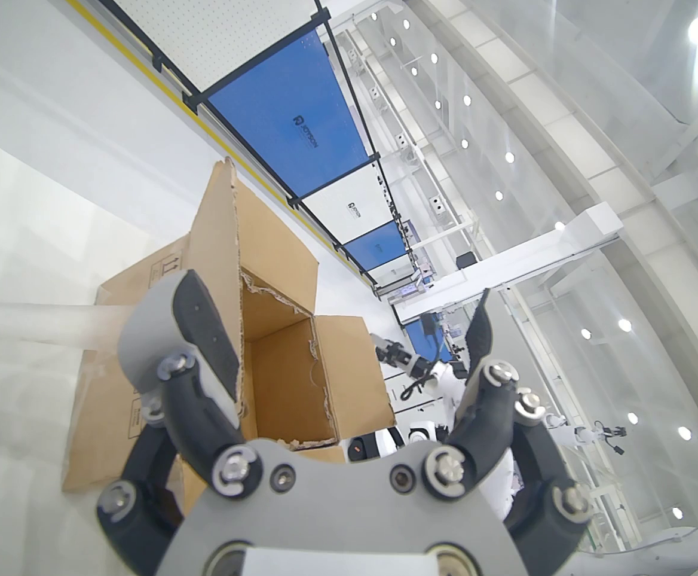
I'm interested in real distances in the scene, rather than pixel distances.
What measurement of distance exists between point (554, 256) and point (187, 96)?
5745 mm

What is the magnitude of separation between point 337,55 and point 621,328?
21.028ft

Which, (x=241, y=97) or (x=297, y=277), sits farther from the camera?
(x=241, y=97)

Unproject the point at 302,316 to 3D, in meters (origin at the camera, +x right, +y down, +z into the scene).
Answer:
(-0.090, 0.056, 0.561)

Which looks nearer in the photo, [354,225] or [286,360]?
[286,360]

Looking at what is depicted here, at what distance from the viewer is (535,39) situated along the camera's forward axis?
14.885ft

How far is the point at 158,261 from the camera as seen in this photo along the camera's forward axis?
1.085ft

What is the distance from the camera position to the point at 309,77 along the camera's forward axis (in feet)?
6.721

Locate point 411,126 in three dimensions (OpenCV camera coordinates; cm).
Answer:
(148.6, -383.8, 661.9)

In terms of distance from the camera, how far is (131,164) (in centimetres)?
126.6

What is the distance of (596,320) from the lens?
551.5 centimetres

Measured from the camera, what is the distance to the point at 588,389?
5529mm

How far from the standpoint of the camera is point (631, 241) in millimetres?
4271

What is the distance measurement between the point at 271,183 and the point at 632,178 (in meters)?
5.617

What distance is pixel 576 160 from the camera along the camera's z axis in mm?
4572

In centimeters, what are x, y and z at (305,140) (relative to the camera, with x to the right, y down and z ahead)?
(-39.5, -134.6, 253.6)

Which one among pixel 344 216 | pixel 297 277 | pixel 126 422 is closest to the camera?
pixel 126 422

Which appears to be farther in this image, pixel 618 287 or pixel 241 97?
pixel 618 287

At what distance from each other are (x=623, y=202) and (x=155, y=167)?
6214 mm

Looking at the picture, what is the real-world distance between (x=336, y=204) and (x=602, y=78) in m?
4.654

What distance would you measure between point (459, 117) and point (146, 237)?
737.4 cm

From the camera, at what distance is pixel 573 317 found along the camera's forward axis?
577.6cm

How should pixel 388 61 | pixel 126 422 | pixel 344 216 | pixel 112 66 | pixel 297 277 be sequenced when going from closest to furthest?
pixel 126 422 < pixel 297 277 < pixel 112 66 < pixel 344 216 < pixel 388 61
